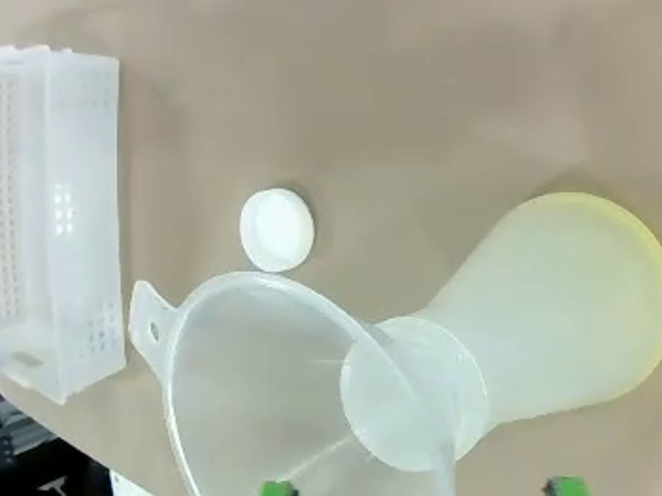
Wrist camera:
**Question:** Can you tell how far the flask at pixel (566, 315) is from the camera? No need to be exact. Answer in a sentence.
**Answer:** The distance between the camera and the flask at pixel (566, 315) comes out to 23 cm.

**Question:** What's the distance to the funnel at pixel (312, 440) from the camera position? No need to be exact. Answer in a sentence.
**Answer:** Measured from the camera, the funnel at pixel (312, 440) is 21 cm away.

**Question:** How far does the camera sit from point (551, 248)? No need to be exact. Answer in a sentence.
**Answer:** Point (551, 248) is at a depth of 26 cm.

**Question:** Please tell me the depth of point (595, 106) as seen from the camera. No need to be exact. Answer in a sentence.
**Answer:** The distance between the lens and point (595, 106) is 31 cm.

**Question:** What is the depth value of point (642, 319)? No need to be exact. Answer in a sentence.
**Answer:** Point (642, 319) lies at roughly 27 cm from the camera.

